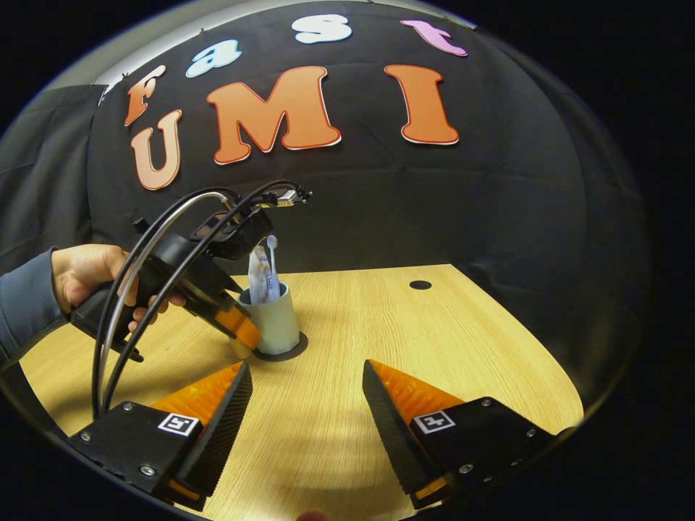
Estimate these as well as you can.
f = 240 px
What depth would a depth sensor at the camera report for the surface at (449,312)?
Around 0.392 m
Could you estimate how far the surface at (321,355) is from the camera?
Around 0.292 m
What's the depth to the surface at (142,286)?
Around 0.155 m
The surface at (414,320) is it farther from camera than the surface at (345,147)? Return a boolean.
False
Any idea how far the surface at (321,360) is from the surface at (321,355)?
Around 0.012 m
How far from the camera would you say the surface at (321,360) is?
Around 0.281 m
